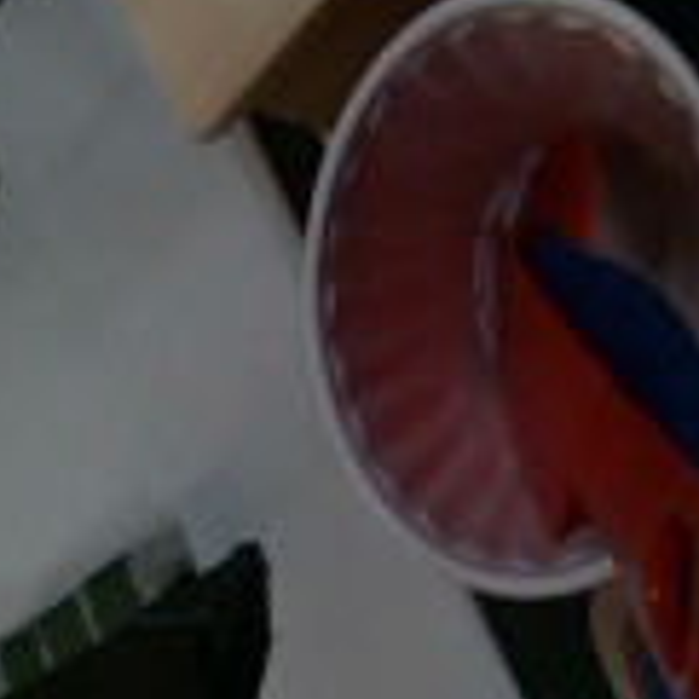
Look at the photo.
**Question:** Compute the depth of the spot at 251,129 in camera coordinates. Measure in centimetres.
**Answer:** It's about 34.2 cm away.

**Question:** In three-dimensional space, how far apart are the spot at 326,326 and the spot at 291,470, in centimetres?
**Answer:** Roughly 12.7 cm.

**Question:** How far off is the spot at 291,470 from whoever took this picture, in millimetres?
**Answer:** That's 339 mm.

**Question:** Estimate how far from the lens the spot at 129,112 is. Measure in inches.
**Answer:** 14.3 in, roughly.

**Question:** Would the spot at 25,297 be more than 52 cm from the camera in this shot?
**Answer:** No

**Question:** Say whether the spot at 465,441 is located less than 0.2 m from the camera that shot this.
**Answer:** No

